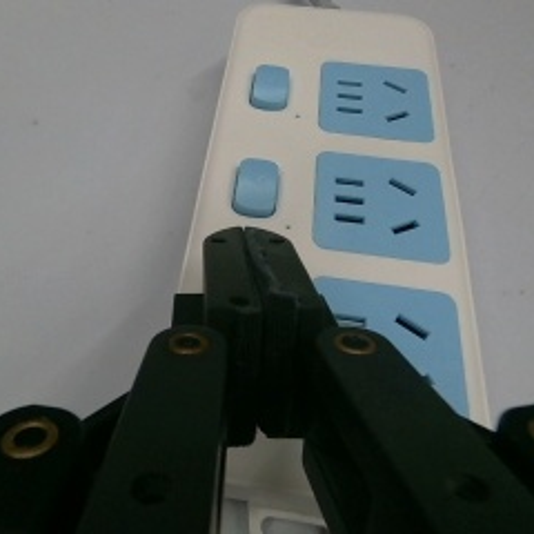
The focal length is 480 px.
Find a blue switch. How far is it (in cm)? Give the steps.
Position in the image: (256, 174)
Opposite edges: (237, 185), (276, 191)
Size in pixels = √((276 − 237)² + (191 − 185)²) = 39 px
Actual size ≈ 1.1 cm
Depth = focal length × actual size / size in pixels = 480 × 1.1 / 39 = 13.5 cm
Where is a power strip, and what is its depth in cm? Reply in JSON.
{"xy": [328, 172], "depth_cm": 13.7}
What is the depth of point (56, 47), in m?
0.21
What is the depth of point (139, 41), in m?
0.22
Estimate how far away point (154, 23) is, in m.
0.22
